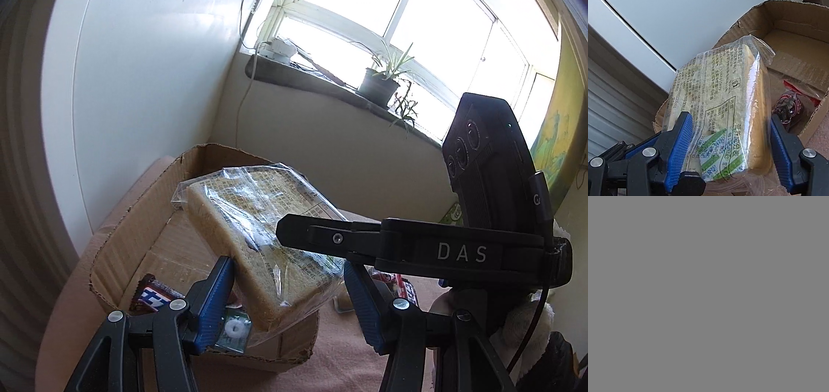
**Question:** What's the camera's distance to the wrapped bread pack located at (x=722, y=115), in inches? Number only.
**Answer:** 4.3

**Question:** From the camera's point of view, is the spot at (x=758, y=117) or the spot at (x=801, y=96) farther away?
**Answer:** spot at (x=801, y=96)

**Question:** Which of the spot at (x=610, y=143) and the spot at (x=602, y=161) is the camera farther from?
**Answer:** spot at (x=610, y=143)

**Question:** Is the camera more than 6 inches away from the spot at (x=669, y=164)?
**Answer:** No.

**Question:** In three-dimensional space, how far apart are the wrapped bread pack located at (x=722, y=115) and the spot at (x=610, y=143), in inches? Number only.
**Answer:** 17.6

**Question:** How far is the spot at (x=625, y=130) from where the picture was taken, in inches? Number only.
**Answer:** 17.9

